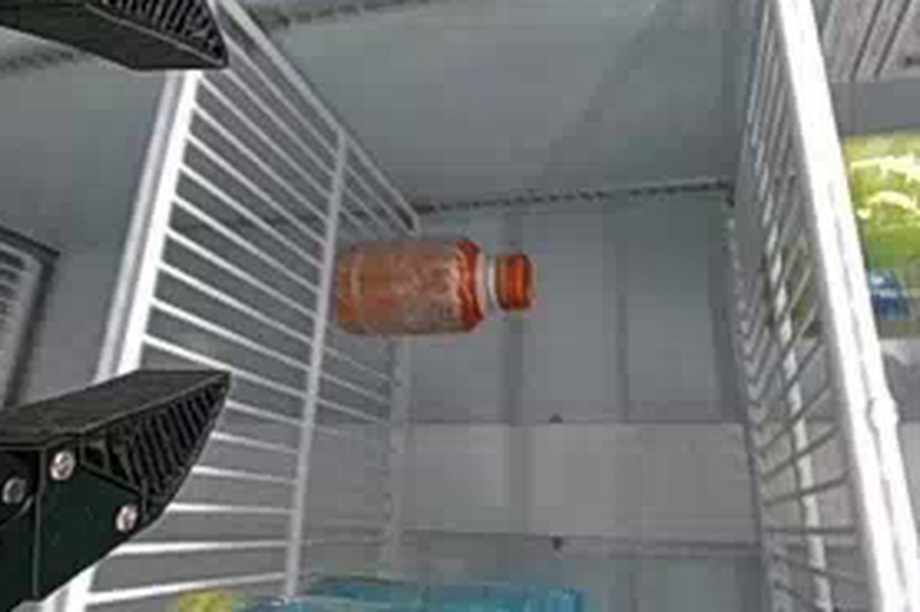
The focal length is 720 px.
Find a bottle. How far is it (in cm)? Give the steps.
Location: (415, 286)
Edges: (335, 291), (530, 281)
Span in the image = √((530 - 335)² + (291 - 281)²) = 195 px
True span ≈ 12.8 cm
Distance = focal length · true span / span in the image = 720 · 12.8 / 195 = 47.3 cm
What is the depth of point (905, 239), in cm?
26.6
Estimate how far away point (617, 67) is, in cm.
45.1
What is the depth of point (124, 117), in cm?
51.6
